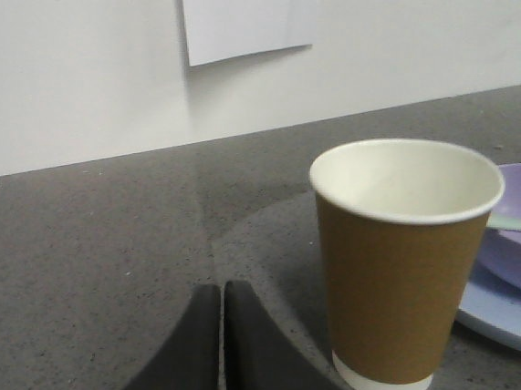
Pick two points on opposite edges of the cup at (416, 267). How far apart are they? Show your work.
Real size ≈ 13.6 cm
Opposite edges: (401, 139), (431, 382)
Apparent size = √((431 − 401)² + (382 − 139)²) = 245 px
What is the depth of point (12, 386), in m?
0.283
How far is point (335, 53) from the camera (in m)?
0.636
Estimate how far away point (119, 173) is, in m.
0.562
